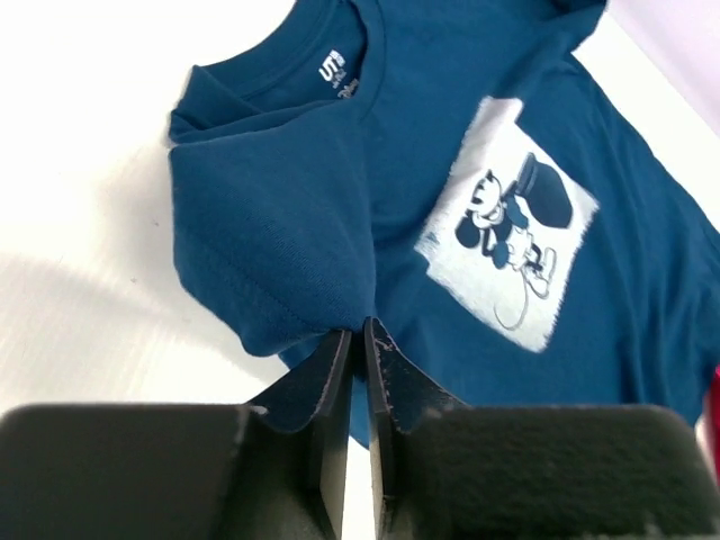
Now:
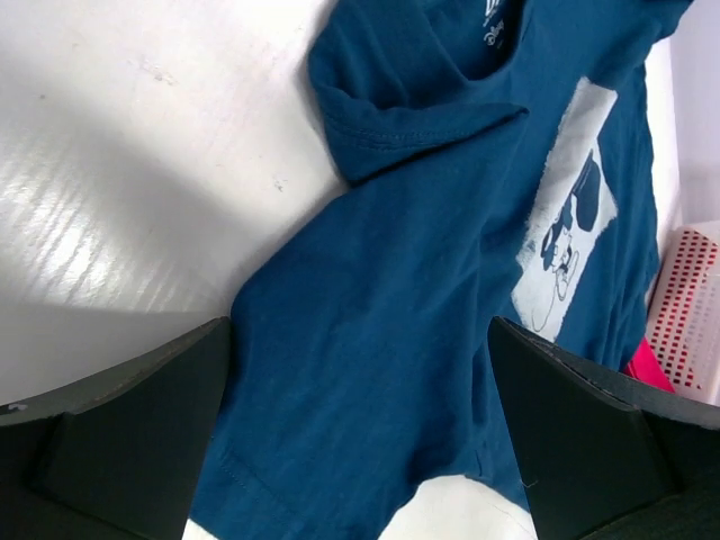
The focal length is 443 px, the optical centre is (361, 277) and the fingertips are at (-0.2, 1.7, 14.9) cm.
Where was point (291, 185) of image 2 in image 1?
[163, 218]
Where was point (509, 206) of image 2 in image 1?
[408, 213]
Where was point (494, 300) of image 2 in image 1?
[400, 290]
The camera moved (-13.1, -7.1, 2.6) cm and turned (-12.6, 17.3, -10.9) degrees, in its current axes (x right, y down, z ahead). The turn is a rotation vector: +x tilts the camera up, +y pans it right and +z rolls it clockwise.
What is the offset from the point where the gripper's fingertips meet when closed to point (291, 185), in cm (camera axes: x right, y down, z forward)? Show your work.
In image 1: (163, 218)
Lens distortion: small
Without the rotation = (163, 218) rotated by (12.6, -17.3, 10.9) degrees = (-22, 24)
Disparity in x = -22 - 291 = -313 px
Pixels from centre = -22 - 361 = -383 px
Depth = (focal length · move right - pixels from centre · move ahead) / disparity = (443 · (-13.1) - (-383) · 2.6) / (-313) = (-5803.3 - (-995.8)) / (-313) = -4807.5 / (-313) = 15.4 cm
Right of the camera = (x - centre x) · depth / focal length = (291 - 361) · 15.4 / 443 = -2.4 cm
Down from the camera = (y - centre y) · depth / focal length = (185 - 277) · 15.4 / 443 = -3.2 cm
Offset = (right, down, depth) - fingertips = (-2.4, -3.2, 15.4) - (-0.2, 1.7, 14.9) = (-2.2, -4.9, 0.5) cm
Between the fingers? no
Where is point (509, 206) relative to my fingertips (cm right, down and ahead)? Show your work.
In image 1: (408, 213)
Lens distortion: small
Without the rotation = (408, 213) rotated by (12.6, -17.3, 10.9) degrees = (294, 105)
Disparity in x = 294 - 509 = -215 px
Pixels from centre = 294 - 361 = -67 px
Depth = (focal length · move right - pixels from centre · move ahead) / disparity = (443 · (-13.1) - (-67) · 2.6) / (-215) = (-5803.3 - (-174.2)) / (-215) = -5629.1 / (-215) = 26.2 cm
Right of the camera = (x - centre x) · depth / focal length = (509 - 361) · 26.2 / 443 = 8.8 cm
Down from the camera = (y - centre y) · depth / focal length = (206 - 277) · 26.2 / 443 = -4.2 cm
Offset = (right, down, depth) - fingertips = (8.8, -4.2, 26.2) - (-0.2, 1.7, 14.9) = (9.0, -5.9, 11.3) cm
Between the fingers? no
